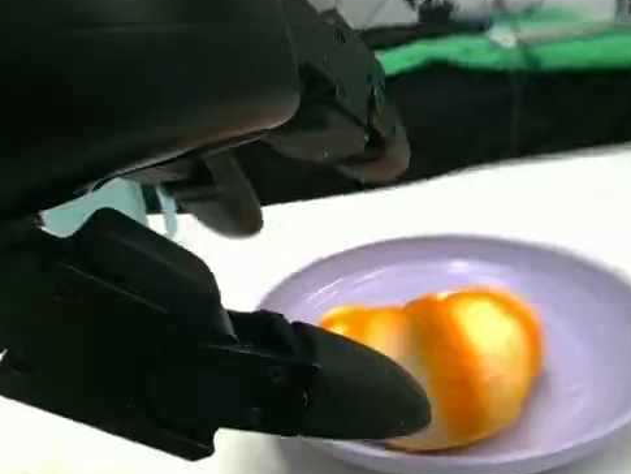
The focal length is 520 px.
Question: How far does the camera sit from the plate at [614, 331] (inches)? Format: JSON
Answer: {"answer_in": 9.5}

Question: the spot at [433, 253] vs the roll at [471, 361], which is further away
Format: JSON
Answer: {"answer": "spot at [433, 253]"}

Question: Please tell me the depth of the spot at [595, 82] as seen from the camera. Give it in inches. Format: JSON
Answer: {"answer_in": 29.1}

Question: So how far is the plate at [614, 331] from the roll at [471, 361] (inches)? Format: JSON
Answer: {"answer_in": 3.9}

